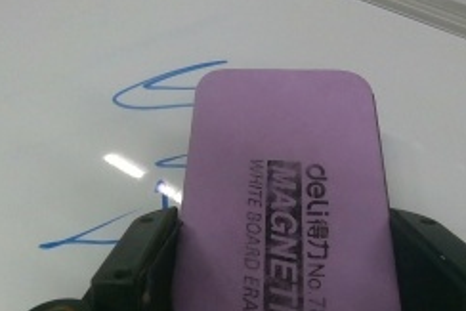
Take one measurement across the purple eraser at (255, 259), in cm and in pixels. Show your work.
Physical span ≈ 4.3 cm
Edge pixels: (178, 259), (392, 259)
Span in pixels = 392 − 178 = 214 px
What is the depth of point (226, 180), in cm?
9.1
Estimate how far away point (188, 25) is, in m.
0.170
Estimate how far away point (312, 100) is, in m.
0.099
